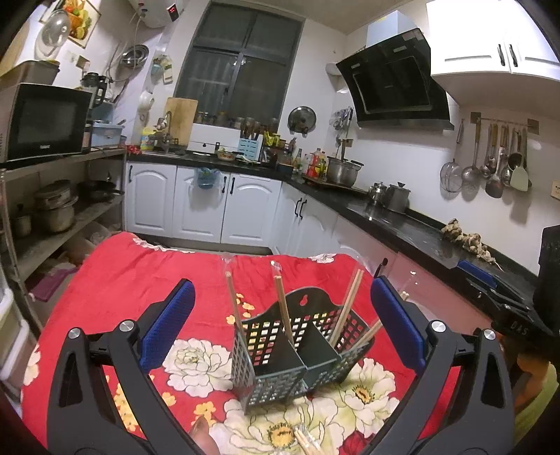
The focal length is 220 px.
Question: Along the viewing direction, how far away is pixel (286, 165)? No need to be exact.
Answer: approx. 6 feet

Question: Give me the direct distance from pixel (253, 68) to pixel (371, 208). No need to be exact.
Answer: approx. 6 feet

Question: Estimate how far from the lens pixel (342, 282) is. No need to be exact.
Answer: approx. 2 feet

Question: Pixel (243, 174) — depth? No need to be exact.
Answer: approx. 5 feet

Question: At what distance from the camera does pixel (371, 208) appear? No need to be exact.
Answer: approx. 3 feet

